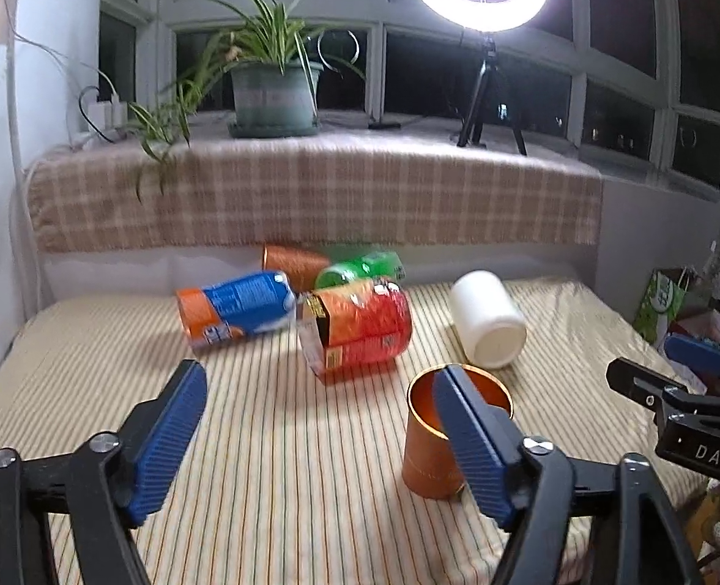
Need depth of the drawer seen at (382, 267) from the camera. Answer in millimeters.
Not in the image.

For the surface at (453, 324) and the surface at (281, 375), which is farther from the camera?
The surface at (453, 324).

please estimate depth for the surface at (88, 44)
Answer in millimeters.
459 millimetres.

Where in the image do you see the checked ledge, and how far from the camera (in millimeters)?
(315, 196), 465 millimetres

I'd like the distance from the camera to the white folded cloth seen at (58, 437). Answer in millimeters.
White folded cloth not found.

Find a potted plant. Give the pixel, then the depth in millimeters.
(276, 91), 472 millimetres

How far away from the viewer does the orange metal cup seen at (438, 451) sit (millimeters)?
211 millimetres.

